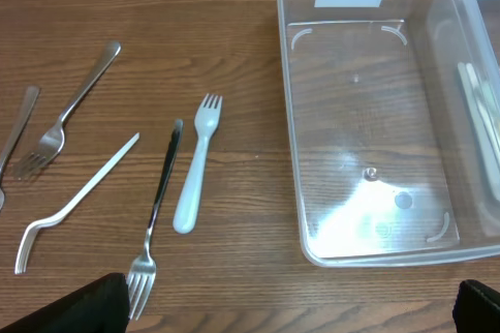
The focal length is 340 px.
Using the usual image convention with the origin at the top-left corner, which has a greater row index: the shorter fork near x=144, y=267 or the white plastic fork near x=206, y=123?
A. the shorter fork B. the white plastic fork
Answer:
A
If you crop this photo from the top edge downward, is the shorter fork near x=144, y=267 the last of the two to be cut away, compared with the white plastic fork near x=206, y=123?
A. yes B. no
Answer:
A
